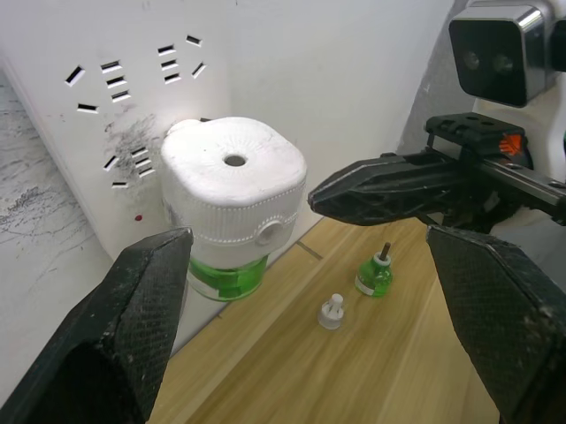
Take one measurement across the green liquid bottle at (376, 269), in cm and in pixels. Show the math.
True span ≈ 3.8 cm
Opposite edges: (358, 269), (390, 269)
Apparent span = 390 − 358 = 32 px
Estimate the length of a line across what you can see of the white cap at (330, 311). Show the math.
True span ≈ 2.6 cm
Opposite edges: (319, 311), (343, 311)
Apparent span = 343 − 319 = 24 px
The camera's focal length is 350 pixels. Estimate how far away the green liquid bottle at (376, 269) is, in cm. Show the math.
Distance = focal length × true span ÷ apparent span = 350 × 3.8 ÷ 32 = 41.6 cm
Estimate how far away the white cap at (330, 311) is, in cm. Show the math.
Distance = focal length × true span ÷ apparent span = 350 × 2.6 ÷ 24 = 37.9 cm
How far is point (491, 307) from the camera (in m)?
0.073
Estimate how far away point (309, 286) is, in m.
0.425
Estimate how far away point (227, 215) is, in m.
0.129
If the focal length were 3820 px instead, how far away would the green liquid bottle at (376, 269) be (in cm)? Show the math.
Distance = focal length × true span ÷ apparent span = 3820 × 3.8 ÷ 32 = 453.6 cm
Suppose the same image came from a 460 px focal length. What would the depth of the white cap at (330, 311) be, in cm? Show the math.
Distance = focal length × true span ÷ apparent span = 460 × 2.6 ÷ 24 = 49.8 cm
